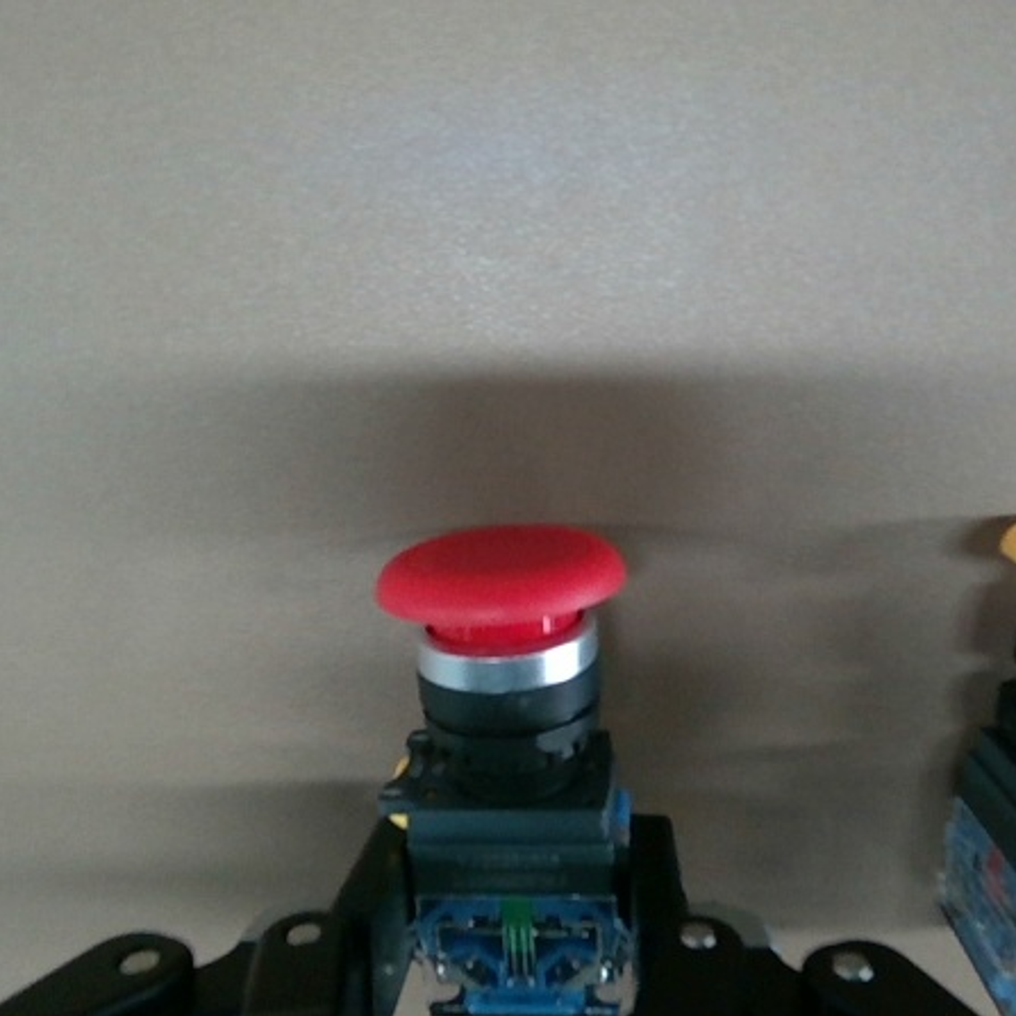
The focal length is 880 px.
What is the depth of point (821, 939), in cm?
17.6
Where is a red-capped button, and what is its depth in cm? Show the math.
Location: (494, 589)
Edge pixels: (378, 589), (617, 589)
Apparent span = 617 − 378 = 239 px
True span ≈ 3.5 cm
Distance from the camera = focal length × true span / apparent span = 880 × 3.5 / 239 = 12.9 cm
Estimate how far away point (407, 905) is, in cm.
14.6
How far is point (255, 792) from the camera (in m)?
0.17
